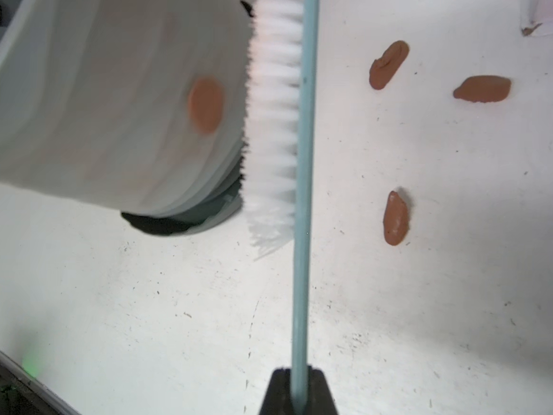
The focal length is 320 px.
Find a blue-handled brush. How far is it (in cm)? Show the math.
Position in the image: (277, 165)
Edge pixels: (244, 203), (311, 205)
Span in pixels = sqrt((311 - 244)^2 + (205 - 203)^2) = 67 px
Physical span: about 2.0 cm
Depth = focal length * physical span / span in pixels = 320 * 2.0 / 67 = 9.6 cm
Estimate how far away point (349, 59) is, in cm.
25.6
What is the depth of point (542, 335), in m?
0.167
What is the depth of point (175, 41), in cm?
16.9
